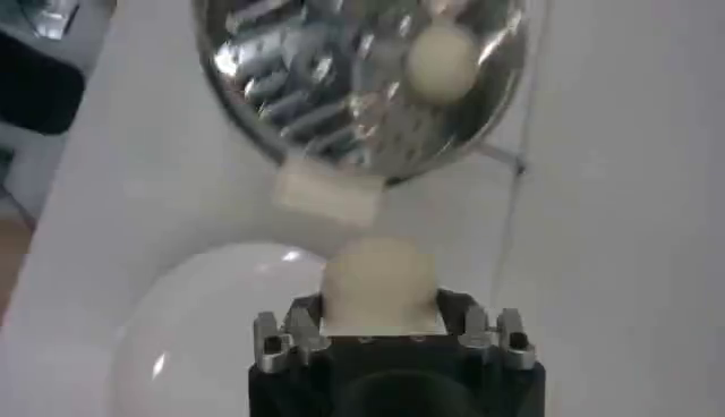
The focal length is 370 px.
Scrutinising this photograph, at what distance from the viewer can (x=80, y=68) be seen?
33.70 inches

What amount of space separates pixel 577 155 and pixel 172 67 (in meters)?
0.634

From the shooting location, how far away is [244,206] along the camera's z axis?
47.6 centimetres

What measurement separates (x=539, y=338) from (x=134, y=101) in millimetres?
661

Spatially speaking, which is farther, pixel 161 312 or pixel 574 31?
pixel 574 31

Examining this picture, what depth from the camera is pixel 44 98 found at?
802mm

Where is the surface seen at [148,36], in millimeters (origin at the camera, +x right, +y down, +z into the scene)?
(-275, -224, 463)

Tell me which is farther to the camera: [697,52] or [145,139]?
[697,52]

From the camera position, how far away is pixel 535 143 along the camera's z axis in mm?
605

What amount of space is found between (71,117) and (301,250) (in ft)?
2.487

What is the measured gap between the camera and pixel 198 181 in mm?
464

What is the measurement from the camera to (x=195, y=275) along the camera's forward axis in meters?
0.436

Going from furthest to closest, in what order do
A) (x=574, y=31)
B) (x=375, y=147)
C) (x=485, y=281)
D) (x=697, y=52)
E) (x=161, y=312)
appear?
1. (x=697, y=52)
2. (x=574, y=31)
3. (x=485, y=281)
4. (x=161, y=312)
5. (x=375, y=147)

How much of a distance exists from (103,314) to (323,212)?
1.034 feet

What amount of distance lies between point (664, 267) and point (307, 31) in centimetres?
72.0

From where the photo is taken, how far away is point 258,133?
1.019 ft

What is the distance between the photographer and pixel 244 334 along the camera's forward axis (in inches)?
18.08

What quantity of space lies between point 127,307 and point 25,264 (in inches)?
4.53

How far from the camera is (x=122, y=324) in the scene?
428 millimetres

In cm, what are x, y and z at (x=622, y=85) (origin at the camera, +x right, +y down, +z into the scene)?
(47.0, -23.4, 66.7)

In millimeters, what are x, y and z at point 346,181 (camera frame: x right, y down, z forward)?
(-16, -26, 307)

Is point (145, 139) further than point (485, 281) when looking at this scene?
No

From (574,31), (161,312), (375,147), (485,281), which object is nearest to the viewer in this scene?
(375,147)
